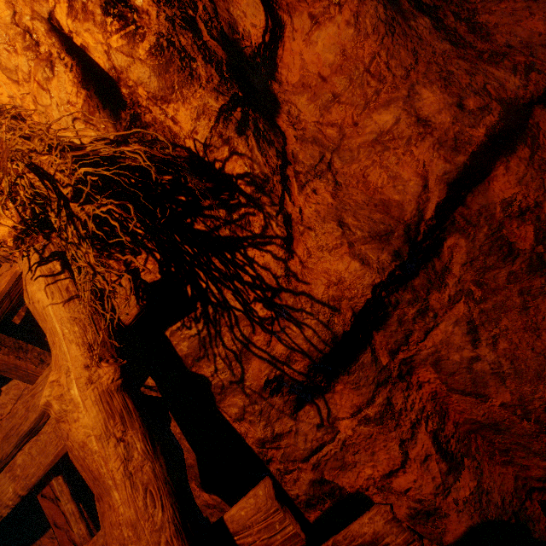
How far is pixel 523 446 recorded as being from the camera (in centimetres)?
128

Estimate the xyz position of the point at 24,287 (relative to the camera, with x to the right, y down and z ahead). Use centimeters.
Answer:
(-138, 8, 152)

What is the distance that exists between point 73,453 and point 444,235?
1.98 meters

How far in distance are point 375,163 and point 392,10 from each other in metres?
0.75

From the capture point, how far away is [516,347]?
4.04ft

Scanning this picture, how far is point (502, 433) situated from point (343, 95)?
1871 millimetres

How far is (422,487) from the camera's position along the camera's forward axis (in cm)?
133

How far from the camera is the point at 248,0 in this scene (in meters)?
1.47

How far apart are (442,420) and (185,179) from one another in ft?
5.95

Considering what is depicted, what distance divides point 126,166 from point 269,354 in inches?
51.0

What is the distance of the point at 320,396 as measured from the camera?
1500mm

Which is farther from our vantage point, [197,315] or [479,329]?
[197,315]

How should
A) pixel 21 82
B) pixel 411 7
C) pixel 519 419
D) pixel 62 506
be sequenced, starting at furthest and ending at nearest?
pixel 62 506 > pixel 411 7 > pixel 21 82 > pixel 519 419

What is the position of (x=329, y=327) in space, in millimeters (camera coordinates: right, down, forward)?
(292, 279, 1406)

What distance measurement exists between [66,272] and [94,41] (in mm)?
1162

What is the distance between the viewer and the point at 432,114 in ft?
4.36

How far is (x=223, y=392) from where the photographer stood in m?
1.62

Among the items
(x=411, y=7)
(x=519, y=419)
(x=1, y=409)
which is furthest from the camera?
(x=1, y=409)

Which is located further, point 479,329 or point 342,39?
point 342,39

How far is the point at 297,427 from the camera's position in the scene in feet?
5.03

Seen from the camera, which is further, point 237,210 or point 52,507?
point 52,507

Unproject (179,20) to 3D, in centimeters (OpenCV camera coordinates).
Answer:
(-45, -122, 133)

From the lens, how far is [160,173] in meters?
1.46
